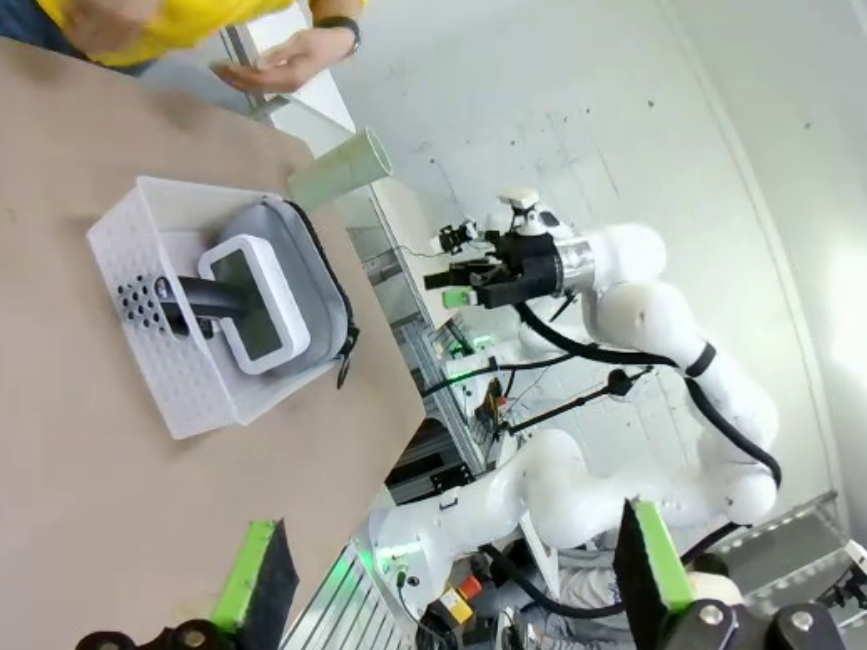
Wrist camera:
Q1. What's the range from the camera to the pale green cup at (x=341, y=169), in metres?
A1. Close to 0.94 m.

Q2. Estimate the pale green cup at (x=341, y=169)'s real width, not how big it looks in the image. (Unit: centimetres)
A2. Close to 7 cm.

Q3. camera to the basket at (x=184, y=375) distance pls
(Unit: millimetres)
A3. 460 mm.

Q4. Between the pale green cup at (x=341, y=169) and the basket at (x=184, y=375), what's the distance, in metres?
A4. Roughly 0.57 m in a straight line.

